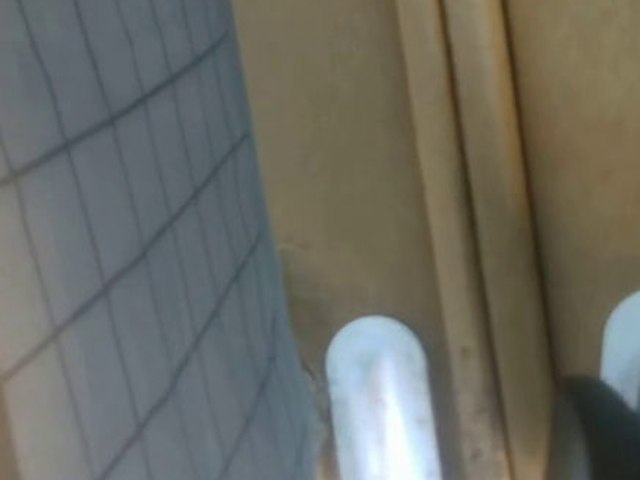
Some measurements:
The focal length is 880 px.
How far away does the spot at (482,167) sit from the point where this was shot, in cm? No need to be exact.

13 cm.

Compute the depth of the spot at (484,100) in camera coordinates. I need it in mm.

124 mm.

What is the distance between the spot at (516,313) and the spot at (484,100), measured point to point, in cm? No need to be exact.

3 cm.

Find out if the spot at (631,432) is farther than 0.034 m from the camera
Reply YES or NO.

YES.

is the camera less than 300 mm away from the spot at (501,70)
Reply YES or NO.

YES.

